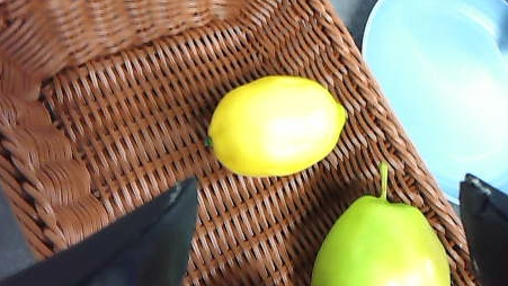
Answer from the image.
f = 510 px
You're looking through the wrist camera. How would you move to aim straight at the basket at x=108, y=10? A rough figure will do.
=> Roughly 12 cm to the left and 1 cm up.
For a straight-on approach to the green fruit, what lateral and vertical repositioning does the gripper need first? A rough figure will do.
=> 3 cm to the right and 11 cm down should do it.
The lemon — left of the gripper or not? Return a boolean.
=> True
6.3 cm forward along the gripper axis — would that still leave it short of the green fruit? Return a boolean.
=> True
